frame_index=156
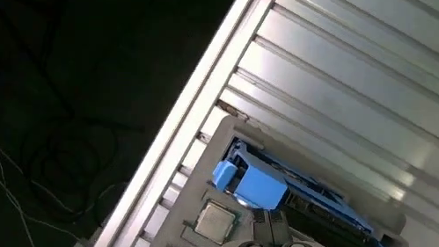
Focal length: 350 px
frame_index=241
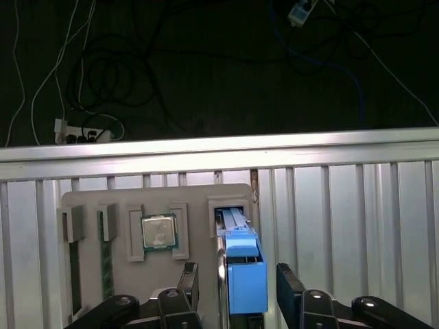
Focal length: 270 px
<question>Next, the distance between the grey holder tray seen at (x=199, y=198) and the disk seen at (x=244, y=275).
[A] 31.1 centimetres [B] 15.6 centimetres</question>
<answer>[B] 15.6 centimetres</answer>
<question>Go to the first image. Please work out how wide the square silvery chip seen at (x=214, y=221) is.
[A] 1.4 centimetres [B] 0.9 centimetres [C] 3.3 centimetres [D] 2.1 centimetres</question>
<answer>[C] 3.3 centimetres</answer>
